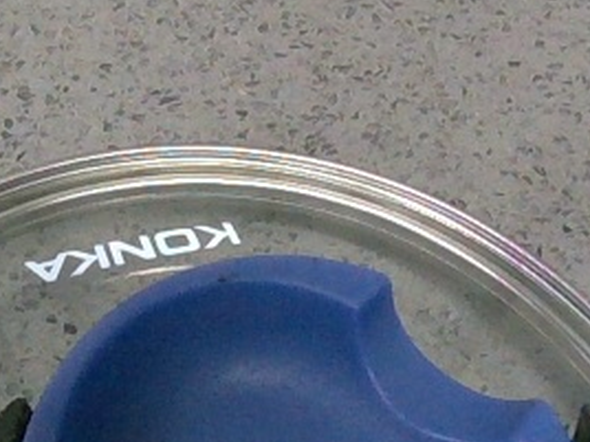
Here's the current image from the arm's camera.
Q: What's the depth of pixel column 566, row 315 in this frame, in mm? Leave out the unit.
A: 161
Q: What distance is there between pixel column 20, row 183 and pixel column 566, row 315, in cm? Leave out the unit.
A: 10.2
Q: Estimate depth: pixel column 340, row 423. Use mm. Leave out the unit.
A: 95
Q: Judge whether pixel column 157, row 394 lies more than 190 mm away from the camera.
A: no
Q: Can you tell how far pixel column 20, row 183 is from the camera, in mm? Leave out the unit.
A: 160
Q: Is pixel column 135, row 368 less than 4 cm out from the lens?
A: no
